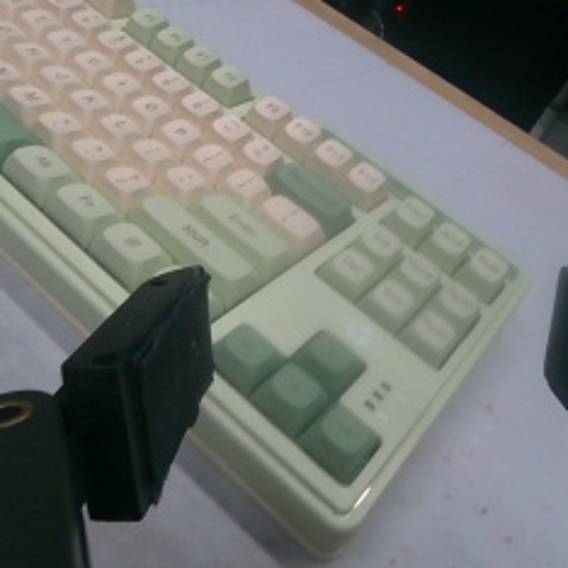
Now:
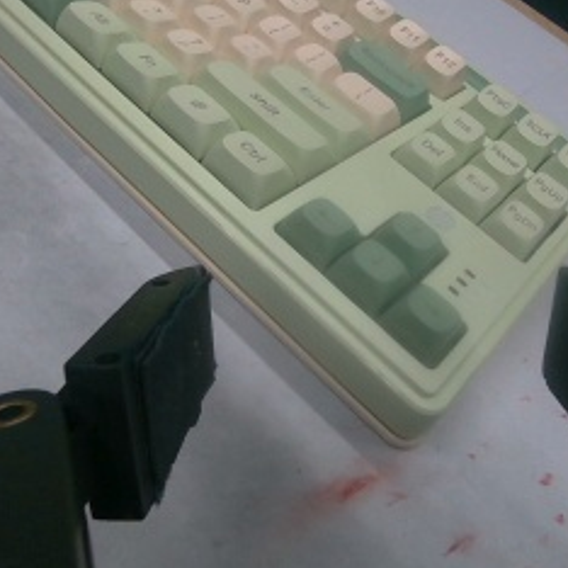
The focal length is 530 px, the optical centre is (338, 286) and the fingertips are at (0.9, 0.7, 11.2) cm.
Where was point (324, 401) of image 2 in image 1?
[251, 518]
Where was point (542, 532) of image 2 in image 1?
out of view
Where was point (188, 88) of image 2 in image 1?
[124, 227]
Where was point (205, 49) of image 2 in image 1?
[141, 185]
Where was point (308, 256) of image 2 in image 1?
[233, 382]
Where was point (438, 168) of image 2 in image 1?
[357, 284]
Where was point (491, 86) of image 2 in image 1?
[411, 197]
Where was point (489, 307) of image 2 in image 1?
[403, 417]
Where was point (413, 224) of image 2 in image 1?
[331, 345]
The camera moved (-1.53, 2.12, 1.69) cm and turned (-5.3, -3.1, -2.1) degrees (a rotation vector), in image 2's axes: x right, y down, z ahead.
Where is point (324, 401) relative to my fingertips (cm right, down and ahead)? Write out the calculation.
Match in image 1: (251, 518)
Lens distortion: small
Without the rotation = (251, 518) rotated by (5.3, 3.1, 2.1) degrees = (276, 458)
Shift in y = 458 - 401 = 57 px
Pixels from centre = 458 - 286 = 172 px
Depth = (focal length × move down - pixels from centre × move ahead) / shift = (530 × 2.12 - 172 × 1.69) / 57 = (1123.6 - 290.68) / 57 = 832.92 / 57 = 14.6 cm
Right of the camera = (x - centre x) × depth / focal length = (324 - 338) × 14.6 / 530 = -0.4 cm
Down from the camera = (y - centre y) × depth / focal length = (401 - 286) × 14.6 / 530 = 3.2 cm
Offset = (right, down, depth) - fingertips = (-0.4, 3.2, 14.6) - (0.9, 0.7, 11.2) = (-1.3, 2.5, 3.4) cm
Between the fingers? no
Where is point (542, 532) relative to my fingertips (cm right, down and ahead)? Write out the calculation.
Match in image 1: out of view, so can't triangulate
Estimated depth ≈ 14.2 cm
Right of the camera = (x - centre x) × depth / focal length = (542 - 338) × 14.2 / 530 = 5.5 cm
Down from the camera = (y - centre y) × depth / focal length = (532 - 286) × 14.2 / 530 = 6.6 cm
Offset = (right, down, depth) - fingertips = (5.5, 6.6, 14.2) - (0.9, 0.7, 11.2) = (4.6, 5.9, 3.0) cm
Between the fingers? no
